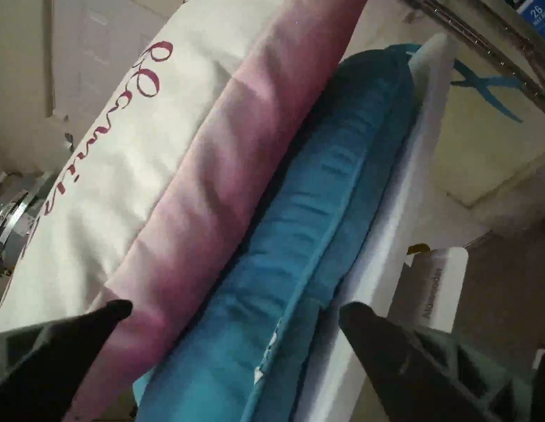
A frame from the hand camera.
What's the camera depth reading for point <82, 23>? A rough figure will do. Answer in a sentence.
The distance from the camera to point <82, 23> is 50 inches.
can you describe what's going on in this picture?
a blue cushion and a cream and pink one with curly lettering are packed side by side, leaning at an angle next to a pale upright panel. dark gripper fingers poke in from the bottom corners. the background is a dim, cluttered room with pale walls.
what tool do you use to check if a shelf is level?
a spirit level
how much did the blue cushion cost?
i can't tell what it cost from a photo.
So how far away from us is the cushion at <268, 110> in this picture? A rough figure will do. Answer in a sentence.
From the viewpoint of this photo, the cushion at <268, 110> is 8 inches away.
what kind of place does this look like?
it looks like a dim, somewhat cluttered indoor room with pale walls.
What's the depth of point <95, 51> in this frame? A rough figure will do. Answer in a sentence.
In camera coordinates, point <95, 51> has a depth of 53 inches.
